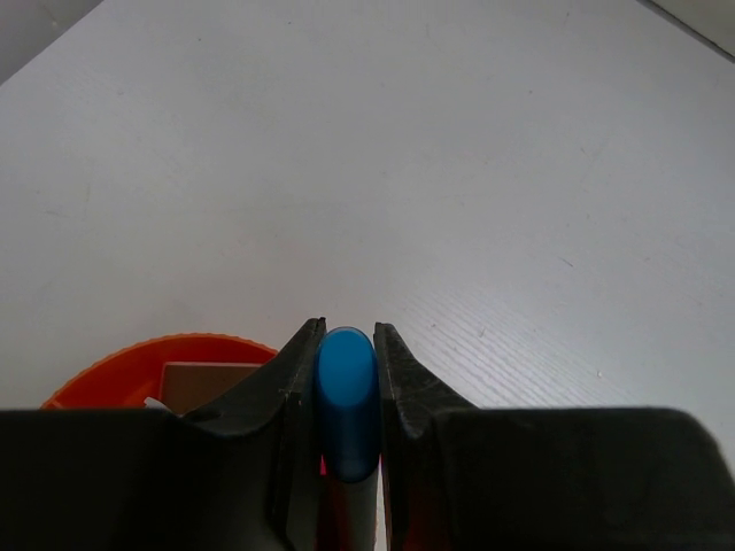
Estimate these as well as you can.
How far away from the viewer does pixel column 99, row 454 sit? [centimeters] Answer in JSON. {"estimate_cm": 3.2}
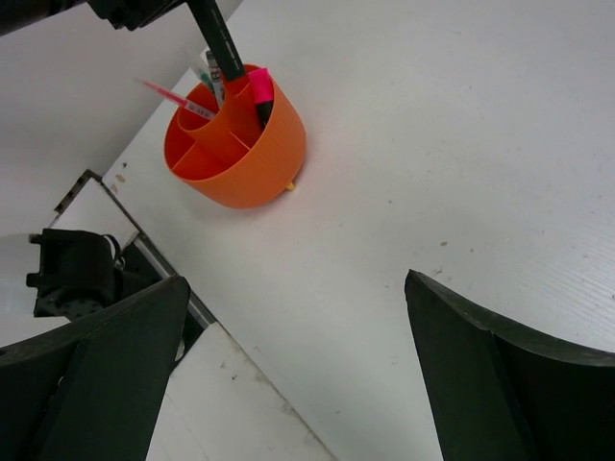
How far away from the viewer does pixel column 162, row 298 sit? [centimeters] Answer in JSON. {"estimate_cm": 12.4}
